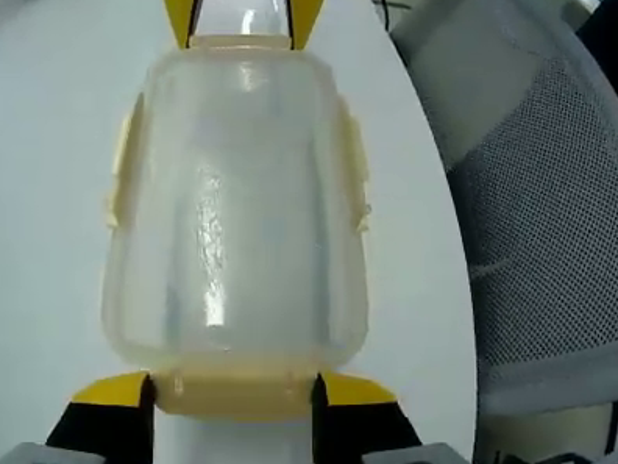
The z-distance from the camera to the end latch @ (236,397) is 4.2 inches.
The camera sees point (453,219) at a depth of 10.8 inches.
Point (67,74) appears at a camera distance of 11.1 inches.
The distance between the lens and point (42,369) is 7.0 inches.
